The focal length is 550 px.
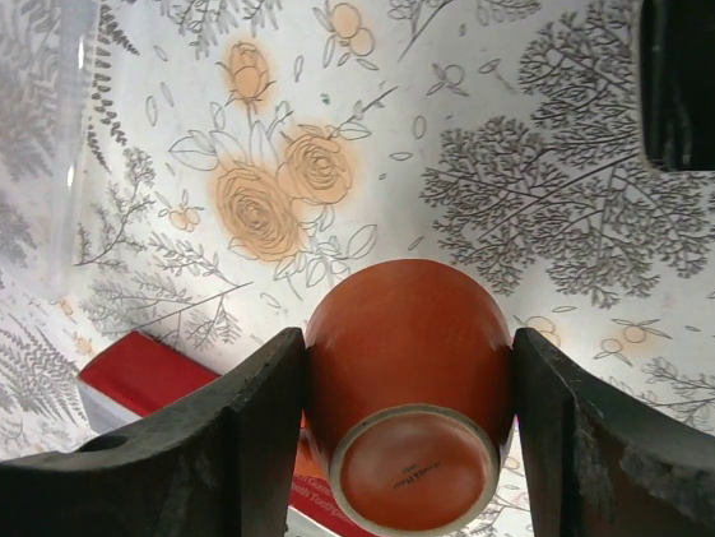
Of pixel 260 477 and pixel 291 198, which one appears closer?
pixel 260 477

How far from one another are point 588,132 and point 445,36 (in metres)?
0.047

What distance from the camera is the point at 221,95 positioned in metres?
0.204

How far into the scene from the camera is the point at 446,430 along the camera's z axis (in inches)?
4.80

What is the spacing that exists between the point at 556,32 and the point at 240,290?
0.579 ft

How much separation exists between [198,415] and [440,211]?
0.114m

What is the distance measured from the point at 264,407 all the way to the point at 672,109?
0.290 ft

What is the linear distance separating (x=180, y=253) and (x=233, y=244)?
0.125 feet

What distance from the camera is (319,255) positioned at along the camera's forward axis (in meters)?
0.221

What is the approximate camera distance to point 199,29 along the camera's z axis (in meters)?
0.194

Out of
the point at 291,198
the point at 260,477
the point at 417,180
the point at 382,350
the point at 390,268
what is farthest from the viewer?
the point at 291,198

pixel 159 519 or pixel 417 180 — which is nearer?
pixel 159 519

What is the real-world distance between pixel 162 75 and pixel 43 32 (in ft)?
0.204

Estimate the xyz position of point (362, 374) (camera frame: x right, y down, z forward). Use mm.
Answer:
(1, 25, 130)

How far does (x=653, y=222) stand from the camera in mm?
146

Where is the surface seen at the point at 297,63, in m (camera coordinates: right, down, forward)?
(-0.019, -0.066, 0.180)

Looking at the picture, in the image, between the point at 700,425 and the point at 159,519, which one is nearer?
the point at 159,519

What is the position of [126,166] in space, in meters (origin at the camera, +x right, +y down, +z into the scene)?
(-0.101, -0.045, 0.254)

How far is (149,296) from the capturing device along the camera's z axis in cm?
30.3

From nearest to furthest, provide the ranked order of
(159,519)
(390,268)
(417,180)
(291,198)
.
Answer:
(159,519) → (390,268) → (417,180) → (291,198)

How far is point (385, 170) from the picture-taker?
0.603 feet

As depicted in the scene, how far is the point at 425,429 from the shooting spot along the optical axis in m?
0.122

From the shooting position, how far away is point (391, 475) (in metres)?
0.127
